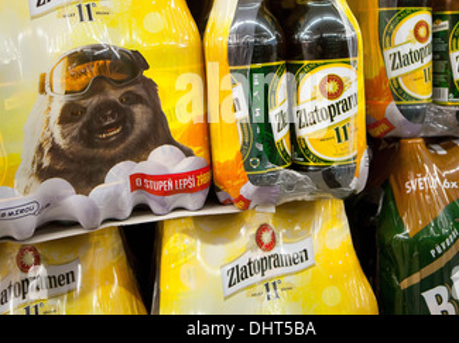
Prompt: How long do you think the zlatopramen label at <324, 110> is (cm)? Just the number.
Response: 11.5

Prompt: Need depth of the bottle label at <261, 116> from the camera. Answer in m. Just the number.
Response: 0.793

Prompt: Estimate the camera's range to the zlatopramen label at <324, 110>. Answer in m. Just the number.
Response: 0.803

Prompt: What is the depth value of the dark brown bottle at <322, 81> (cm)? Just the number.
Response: 79.8

